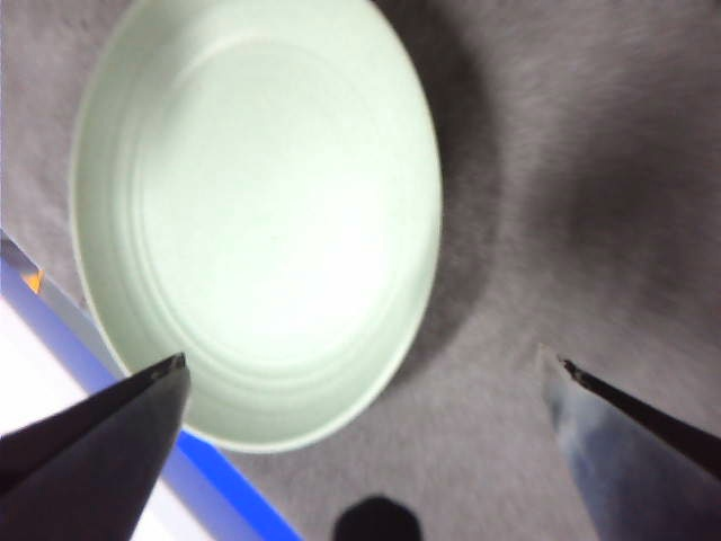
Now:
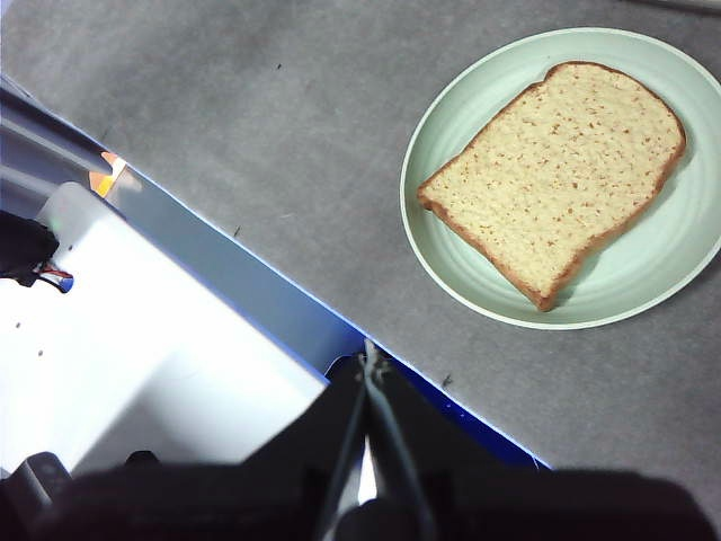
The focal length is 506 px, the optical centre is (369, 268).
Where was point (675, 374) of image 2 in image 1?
out of view
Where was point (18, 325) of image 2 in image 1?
out of view
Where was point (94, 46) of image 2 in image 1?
out of view
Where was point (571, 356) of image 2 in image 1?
out of view
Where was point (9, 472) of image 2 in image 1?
out of view
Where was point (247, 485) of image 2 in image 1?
on the gripper
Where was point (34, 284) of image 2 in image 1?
out of view
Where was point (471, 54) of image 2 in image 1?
out of view
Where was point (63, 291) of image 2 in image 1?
out of view
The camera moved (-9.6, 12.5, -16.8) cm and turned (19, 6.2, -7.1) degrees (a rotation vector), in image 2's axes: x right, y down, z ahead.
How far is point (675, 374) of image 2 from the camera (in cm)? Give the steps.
Match in image 1: out of view, so can't triangulate
Estimated depth ≈ 28.4 cm
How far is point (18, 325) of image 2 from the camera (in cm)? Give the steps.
Match in image 1: out of view, so can't triangulate
Estimated depth ≈ 51.0 cm
